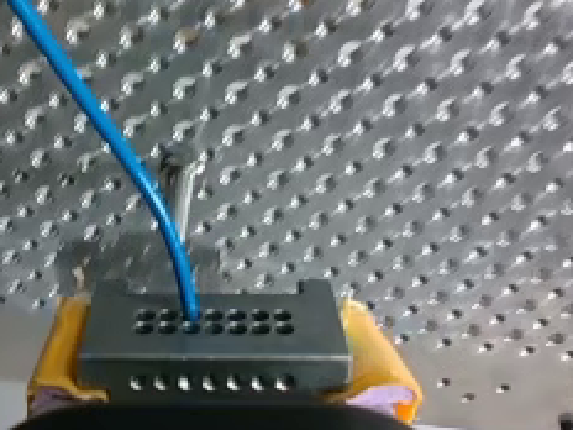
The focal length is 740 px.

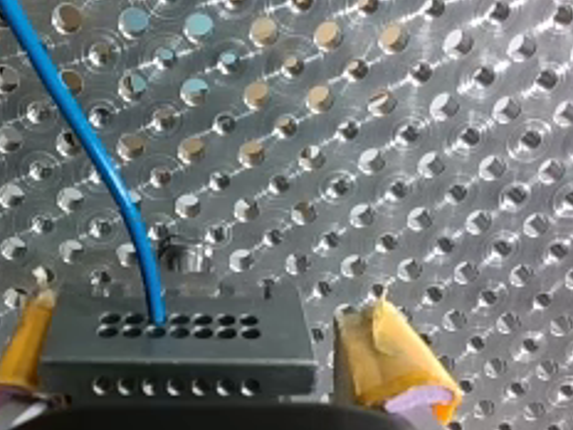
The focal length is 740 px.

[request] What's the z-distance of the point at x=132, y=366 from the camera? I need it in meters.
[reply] ~0.115m.
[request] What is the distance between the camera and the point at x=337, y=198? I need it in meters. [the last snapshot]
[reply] ~0.260m.
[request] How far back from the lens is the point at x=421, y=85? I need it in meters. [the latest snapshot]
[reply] ~0.246m.
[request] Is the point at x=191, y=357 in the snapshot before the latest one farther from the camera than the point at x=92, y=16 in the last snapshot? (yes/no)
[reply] No.
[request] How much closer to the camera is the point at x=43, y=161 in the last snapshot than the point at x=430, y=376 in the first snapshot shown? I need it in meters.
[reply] 0.154m.
